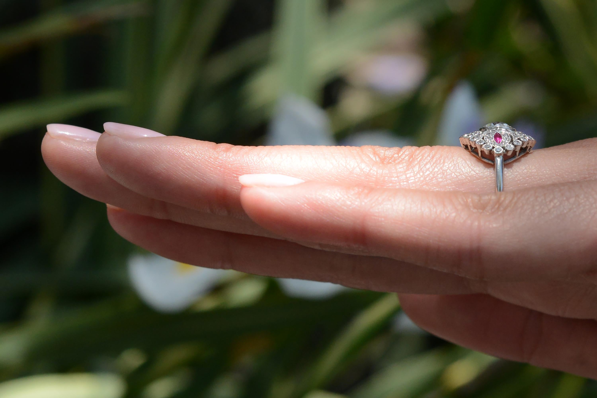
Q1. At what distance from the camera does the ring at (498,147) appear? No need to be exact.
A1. 14 cm

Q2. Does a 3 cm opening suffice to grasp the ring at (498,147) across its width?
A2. yes

